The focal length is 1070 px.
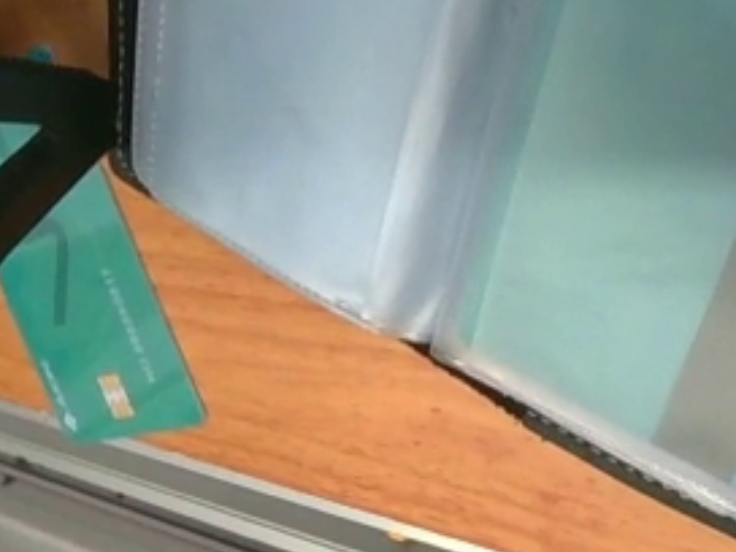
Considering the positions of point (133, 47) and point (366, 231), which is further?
point (133, 47)

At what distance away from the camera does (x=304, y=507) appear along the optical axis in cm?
23.7

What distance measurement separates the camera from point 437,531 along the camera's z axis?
0.656ft

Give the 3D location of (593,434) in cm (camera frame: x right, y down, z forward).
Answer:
(3.4, 2.4, 15.9)

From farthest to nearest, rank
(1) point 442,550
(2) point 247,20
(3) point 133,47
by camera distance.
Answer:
(1) point 442,550, (3) point 133,47, (2) point 247,20

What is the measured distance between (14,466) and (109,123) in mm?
145

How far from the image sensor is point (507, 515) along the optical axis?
188mm

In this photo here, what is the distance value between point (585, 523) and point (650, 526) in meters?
0.01

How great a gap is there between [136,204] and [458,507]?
0.292 feet

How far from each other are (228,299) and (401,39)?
0.07m

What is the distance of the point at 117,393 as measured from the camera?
244mm

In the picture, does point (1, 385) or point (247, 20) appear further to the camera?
point (1, 385)

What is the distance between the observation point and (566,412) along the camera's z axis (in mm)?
160

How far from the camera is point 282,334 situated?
0.21m

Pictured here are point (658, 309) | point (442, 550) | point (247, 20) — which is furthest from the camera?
point (442, 550)

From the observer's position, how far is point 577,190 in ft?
0.48

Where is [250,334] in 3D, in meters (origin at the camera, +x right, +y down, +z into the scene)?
(-0.023, 0.012, 0.212)

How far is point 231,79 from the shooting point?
175mm

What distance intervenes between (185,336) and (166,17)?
0.229 feet

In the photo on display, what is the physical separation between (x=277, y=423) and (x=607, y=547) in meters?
0.07

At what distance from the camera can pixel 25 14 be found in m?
0.22

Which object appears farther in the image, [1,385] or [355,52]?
[1,385]

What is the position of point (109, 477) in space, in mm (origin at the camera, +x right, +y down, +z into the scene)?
(-70, 55, 283)
